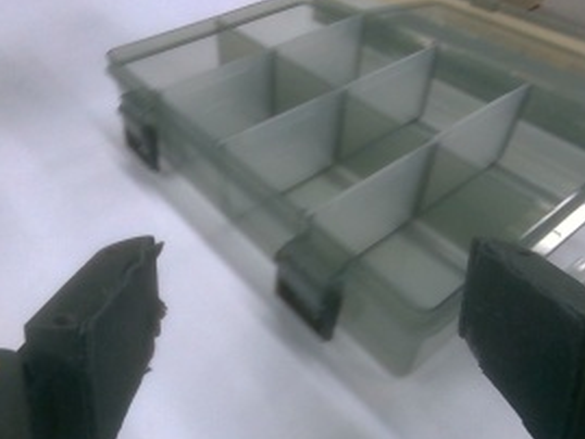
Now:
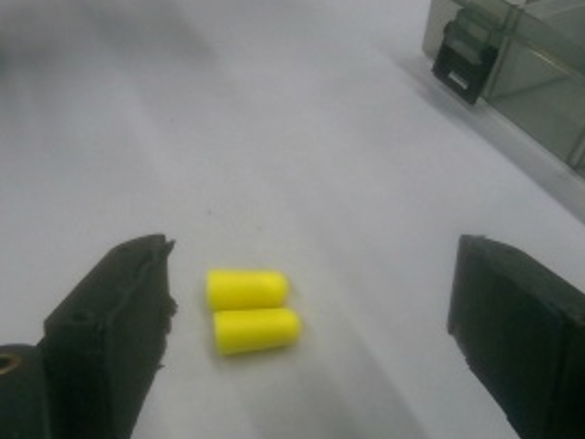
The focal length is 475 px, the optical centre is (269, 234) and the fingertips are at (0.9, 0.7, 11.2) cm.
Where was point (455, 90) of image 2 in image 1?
[145, 160]
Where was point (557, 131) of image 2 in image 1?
[212, 192]
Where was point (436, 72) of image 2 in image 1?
[130, 146]
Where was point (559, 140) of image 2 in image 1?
[218, 199]
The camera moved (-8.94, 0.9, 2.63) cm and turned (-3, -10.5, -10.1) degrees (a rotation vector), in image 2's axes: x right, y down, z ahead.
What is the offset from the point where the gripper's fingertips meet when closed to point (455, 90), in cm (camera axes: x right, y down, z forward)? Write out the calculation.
Match in image 1: (145, 160)
Lens distortion: small
With the camera's turn undone = (145, 160) rotated by (3, 10.5, 10.1) degrees = (250, 124)
Disparity in x = 250 − 455 = -205 px
Pixels from centre = 250 − 269 = -19 px
Depth = (focal length × move right − pixels from centre × move ahead) ÷ disparity = (475 × (-8.94) − (-19) × 2.63) ÷ (-205) = (-4246.5 − (-49.97)) ÷ (-205) = -4196.53 ÷ (-205) = 20.5 cm
Right of the camera = (x − centre x) × depth ÷ focal length = (455 − 269) × 20.5 ÷ 475 = 8.0 cm
Down from the camera = (y − centre y) × depth ÷ focal length = (90 − 234) × 20.5 ÷ 475 = -6.2 cm
From the fingertips = (right, down, depth) − fingertips = (8.0, -6.2, 20.5) − (0.9, 0.7, 11.2) = (7.1, -6.9, 9.3) cm
Would closing now pinch that exact spot? no
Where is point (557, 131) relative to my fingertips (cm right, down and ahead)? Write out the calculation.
Match in image 1: (212, 192)
Lens distortion: small
With the camera's turn undone = (212, 192) rotated by (3, 10.5, 10.1) degrees = (309, 165)
Disparity in x = 309 − 557 = -248 px
Pixels from centre = 309 − 269 = 40 px
Depth = (focal length × move right − pixels from centre × move ahead) ÷ disparity = (475 × (-8.94) − 40 × 2.63) ÷ (-248) = (-4246.5 − 105.2) ÷ (-248) = -4351.7 ÷ (-248) = 17.5 cm
Right of the camera ≈ 10.7 cm
Down from the camera ≈ -3.9 cm
From the fingertips = (right, down, depth) − fingertips = (10.7, -3.9, 17.5) − (0.9, 0.7, 11.2) = (9.8, -4.6, 6.3) cm
Would closing now pinch that exact spot? no
